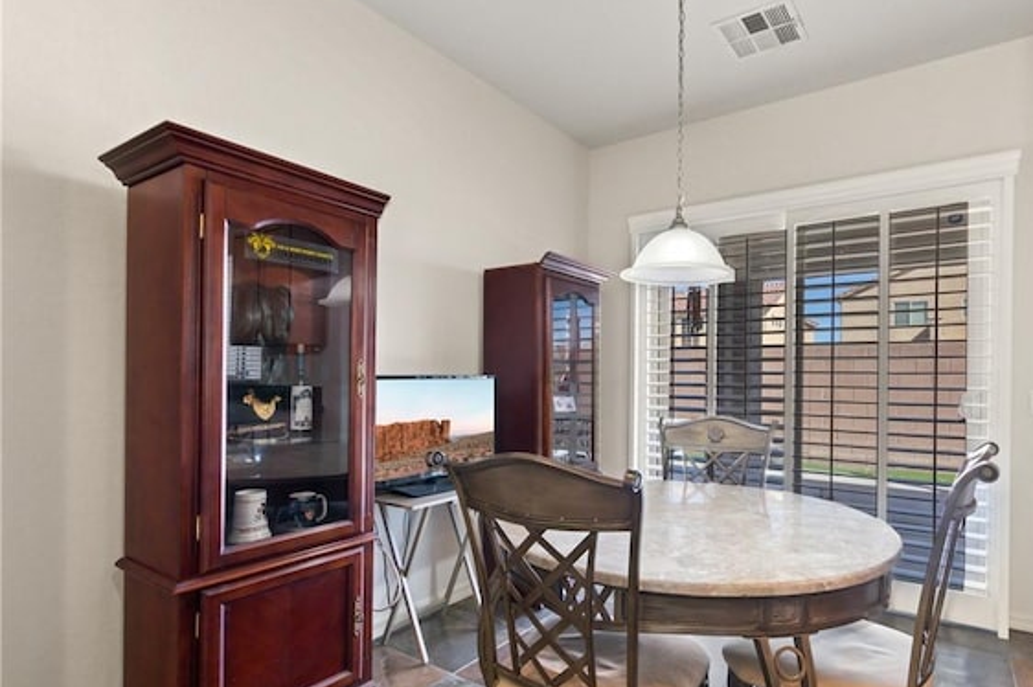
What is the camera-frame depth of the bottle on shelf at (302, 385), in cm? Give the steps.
Edges: (302, 344), (301, 435)
Actual size across the view ~ 32.6 cm
Size in pixels = sqrt((302 - 301)**2 + (435 - 344)**2) = 91 px
Focal length ~ 570 px
Depth = focal length * actual size / size in pixels = 570 * 32.6 / 91 = 204.2 cm
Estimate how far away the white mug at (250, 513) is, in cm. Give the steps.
Edges: (250, 488), (250, 543)
Actual size across the view ~ 17.4 cm
Size in pixels = 543 - 488 = 55 px
Depth = focal length * actual size / size in pixels = 570 * 17.4 / 55 = 180.3 cm
